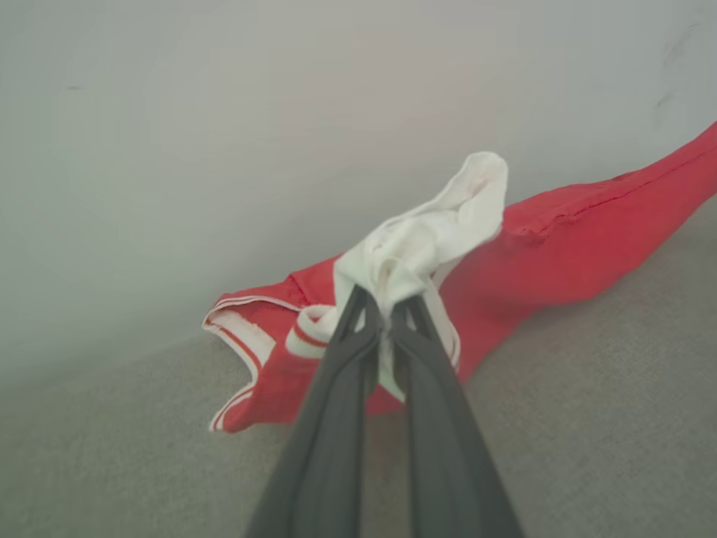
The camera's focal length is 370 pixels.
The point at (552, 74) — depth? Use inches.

16.6in.

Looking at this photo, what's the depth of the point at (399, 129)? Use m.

0.418m.

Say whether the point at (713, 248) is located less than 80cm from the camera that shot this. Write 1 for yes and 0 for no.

1

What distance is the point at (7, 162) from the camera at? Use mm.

315mm.

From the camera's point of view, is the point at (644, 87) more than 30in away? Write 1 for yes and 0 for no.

0

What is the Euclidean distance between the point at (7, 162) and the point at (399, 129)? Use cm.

36.0cm.

